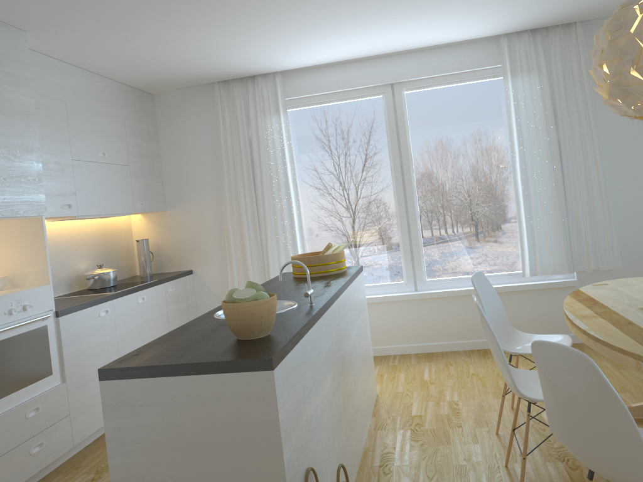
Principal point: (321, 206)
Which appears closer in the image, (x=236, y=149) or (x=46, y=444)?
(x=46, y=444)

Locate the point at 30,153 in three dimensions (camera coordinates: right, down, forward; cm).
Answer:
(-177, -32, 338)

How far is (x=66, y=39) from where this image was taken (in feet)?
12.1

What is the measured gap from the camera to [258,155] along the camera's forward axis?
5203 millimetres

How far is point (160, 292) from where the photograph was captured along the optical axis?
4754 millimetres

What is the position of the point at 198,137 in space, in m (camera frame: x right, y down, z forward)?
(-1.20, -0.66, 5.39)

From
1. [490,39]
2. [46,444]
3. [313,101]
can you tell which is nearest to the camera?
[46,444]

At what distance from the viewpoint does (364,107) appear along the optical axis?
17.0ft

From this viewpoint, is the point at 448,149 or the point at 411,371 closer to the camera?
the point at 411,371

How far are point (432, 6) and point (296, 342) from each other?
9.13 ft

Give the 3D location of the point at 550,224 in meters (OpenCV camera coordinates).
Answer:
(1.94, 0.16, 4.70)

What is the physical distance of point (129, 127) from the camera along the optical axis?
496cm

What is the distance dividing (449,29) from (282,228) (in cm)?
225

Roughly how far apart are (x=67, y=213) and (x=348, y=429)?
252cm

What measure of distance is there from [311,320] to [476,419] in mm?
1720

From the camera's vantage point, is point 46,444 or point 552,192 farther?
point 552,192

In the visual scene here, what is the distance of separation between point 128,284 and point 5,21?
222 cm

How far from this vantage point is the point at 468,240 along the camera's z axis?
502cm

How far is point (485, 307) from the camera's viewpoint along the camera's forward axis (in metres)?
3.29

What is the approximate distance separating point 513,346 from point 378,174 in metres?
2.27

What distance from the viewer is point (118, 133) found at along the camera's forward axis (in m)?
4.76

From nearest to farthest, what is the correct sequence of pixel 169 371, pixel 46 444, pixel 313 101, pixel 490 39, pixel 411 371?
pixel 169 371, pixel 46 444, pixel 411 371, pixel 490 39, pixel 313 101

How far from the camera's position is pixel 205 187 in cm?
539
